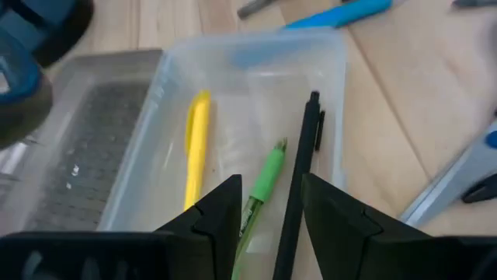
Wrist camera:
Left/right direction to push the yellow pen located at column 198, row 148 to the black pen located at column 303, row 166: right.
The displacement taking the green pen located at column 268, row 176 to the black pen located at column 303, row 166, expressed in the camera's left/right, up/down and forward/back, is 0.9 inches right, 0.3 inches up and 0.0 inches back.
